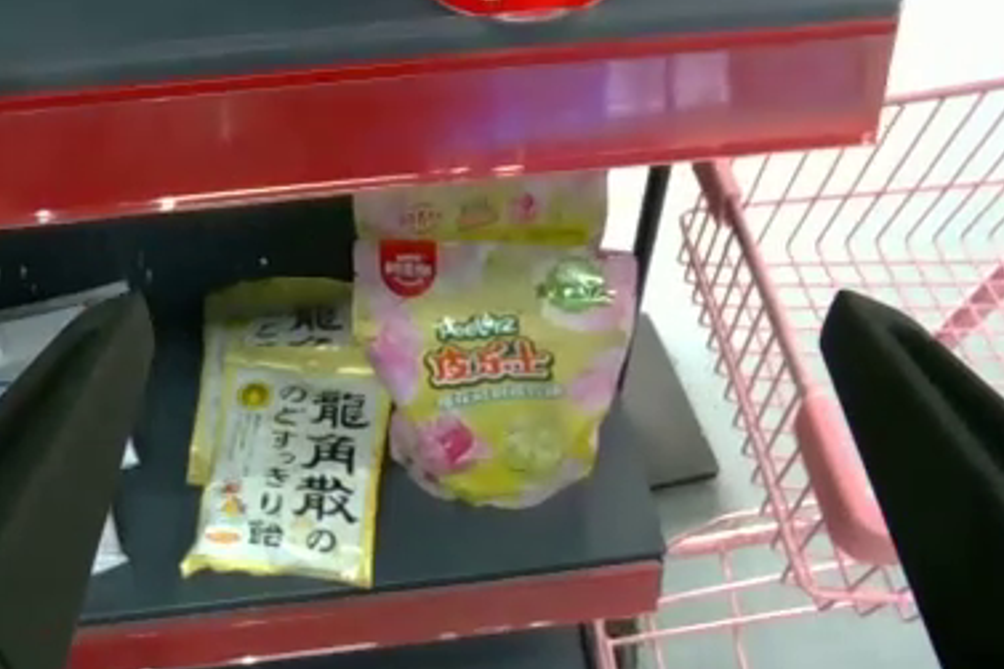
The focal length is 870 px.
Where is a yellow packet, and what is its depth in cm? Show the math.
Pixel: (296, 470)
Edges: (216, 459), (380, 475)
Apparent size = sqrt((380 - 216)^2 + (475 - 459)^2) = 165 px
Physical size ≈ 11.9 cm
Distance from the camera = focal length * physical size / apparent size = 870 * 11.9 / 165 = 62.7 cm
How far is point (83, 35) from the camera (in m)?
0.280
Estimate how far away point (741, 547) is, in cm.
104.6
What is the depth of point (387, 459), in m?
0.656
